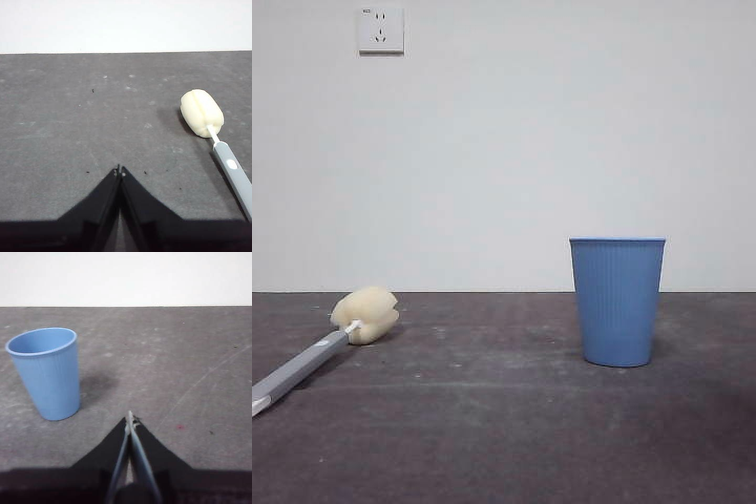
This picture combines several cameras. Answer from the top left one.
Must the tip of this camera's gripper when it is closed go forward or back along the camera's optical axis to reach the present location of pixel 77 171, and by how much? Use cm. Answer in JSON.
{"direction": "forward", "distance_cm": 16.6}

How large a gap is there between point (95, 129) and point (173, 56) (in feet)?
1.433

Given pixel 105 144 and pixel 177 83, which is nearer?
pixel 105 144

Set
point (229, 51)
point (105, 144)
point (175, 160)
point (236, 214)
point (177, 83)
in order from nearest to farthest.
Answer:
point (236, 214) < point (175, 160) < point (105, 144) < point (177, 83) < point (229, 51)

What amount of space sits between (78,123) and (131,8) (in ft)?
1.376

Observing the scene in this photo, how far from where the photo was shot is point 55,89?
50.0cm

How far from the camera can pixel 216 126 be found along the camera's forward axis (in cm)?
35.2

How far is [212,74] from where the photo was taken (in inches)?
23.48

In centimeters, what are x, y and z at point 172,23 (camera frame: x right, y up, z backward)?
(13.2, 29.1, -68.6)

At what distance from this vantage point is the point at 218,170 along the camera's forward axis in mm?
308

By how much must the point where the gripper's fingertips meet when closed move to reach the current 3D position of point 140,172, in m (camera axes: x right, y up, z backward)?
(0.022, -0.031, -0.168)

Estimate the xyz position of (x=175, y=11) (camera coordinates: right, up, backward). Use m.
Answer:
(0.137, 0.318, -0.669)

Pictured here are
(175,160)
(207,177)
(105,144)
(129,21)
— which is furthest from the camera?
(129,21)

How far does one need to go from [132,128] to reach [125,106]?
76 mm

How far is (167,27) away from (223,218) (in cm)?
58.1

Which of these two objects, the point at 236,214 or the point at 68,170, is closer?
the point at 236,214

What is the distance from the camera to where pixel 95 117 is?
0.409m

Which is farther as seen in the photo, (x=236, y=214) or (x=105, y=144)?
(x=105, y=144)

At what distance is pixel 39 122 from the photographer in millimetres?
391

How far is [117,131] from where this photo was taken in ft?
1.233

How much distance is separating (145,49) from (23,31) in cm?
35.3

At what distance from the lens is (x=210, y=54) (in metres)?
0.734

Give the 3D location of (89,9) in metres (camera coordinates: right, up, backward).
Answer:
(-0.098, 0.315, -0.644)

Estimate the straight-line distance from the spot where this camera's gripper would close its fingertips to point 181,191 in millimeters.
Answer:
167

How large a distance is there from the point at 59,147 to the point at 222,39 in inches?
24.35

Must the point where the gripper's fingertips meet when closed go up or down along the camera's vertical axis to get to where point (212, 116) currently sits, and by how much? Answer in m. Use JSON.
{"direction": "up", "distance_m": 0.041}

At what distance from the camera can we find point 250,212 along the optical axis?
24.3cm
